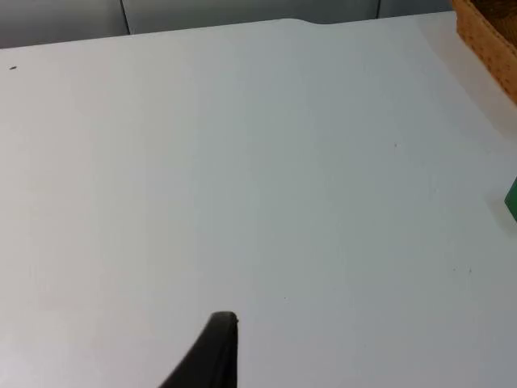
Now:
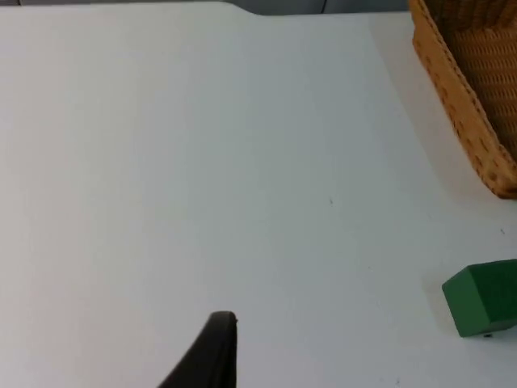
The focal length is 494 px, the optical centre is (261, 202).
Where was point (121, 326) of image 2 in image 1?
[225, 235]
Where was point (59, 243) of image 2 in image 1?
[173, 183]
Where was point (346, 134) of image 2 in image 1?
[404, 99]
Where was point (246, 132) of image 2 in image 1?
[317, 103]
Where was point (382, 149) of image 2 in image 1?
[437, 107]
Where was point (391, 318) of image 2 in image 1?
[458, 226]
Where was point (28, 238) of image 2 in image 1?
[150, 180]
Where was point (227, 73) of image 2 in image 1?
[298, 65]
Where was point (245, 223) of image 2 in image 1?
[321, 164]
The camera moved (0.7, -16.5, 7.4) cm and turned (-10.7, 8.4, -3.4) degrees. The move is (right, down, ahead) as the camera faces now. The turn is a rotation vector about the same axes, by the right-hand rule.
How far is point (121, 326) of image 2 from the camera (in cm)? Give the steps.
In image 1: (225, 235)
Lens distortion: small
With the camera's turn undone = (225, 235) rotated by (10.7, -8.4, 3.4) degrees = (151, 138)
Disparity in y = 138 − 326 = -188 px
Pixels from centre = 138 − 202 = -64 px
Depth = (focal length × move down − pixels from centre × move ahead) ÷ disparity = (494 × (-16.5) − (-64) × 7.4) ÷ (-188) = (-8151 − (-473.6)) ÷ (-188) = -7677.4 ÷ (-188) = 40.8 cm
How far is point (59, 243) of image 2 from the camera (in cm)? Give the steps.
In image 1: (173, 183)
Lens distortion: small
With the camera's turn undone = (173, 183) rotated by (10.7, -8.4, 3.4) degrees = (96, 78)
Disparity in y = 78 − 243 = -165 px
Pixels from centre = 78 − 202 = -124 px
Depth = (focal length × move down − pixels from centre × move ahead) ÷ disparity = (494 × (-16.5) − (-124) × 7.4) ÷ (-165) = (-8151 − (-917.6)) ÷ (-165) = -7233.4 ÷ (-165) = 43.8 cm
